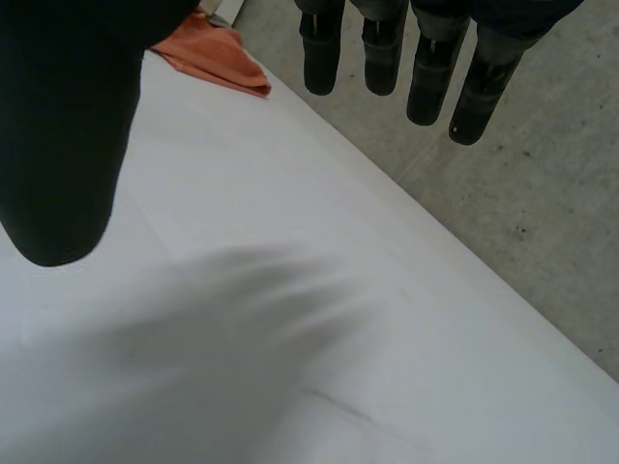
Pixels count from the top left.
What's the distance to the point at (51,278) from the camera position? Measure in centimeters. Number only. 15
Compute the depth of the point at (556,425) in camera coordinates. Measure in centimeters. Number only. 31
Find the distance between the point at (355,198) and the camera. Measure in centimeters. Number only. 47
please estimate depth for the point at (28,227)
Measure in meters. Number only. 0.08
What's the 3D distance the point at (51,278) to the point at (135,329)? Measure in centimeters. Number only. 4
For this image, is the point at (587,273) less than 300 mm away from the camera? No
